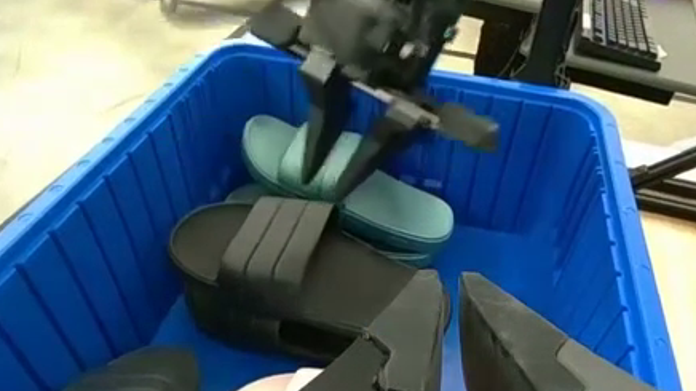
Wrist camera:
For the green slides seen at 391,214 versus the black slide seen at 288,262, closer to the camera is the black slide.
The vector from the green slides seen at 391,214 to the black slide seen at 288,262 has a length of 15 cm.
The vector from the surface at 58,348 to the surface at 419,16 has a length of 35 cm.
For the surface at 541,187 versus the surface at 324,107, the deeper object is the surface at 541,187.
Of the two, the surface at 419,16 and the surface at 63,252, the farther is the surface at 63,252.
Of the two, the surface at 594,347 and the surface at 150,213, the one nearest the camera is the surface at 594,347.
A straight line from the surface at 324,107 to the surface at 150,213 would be 22 cm long.
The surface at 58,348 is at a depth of 40 cm.
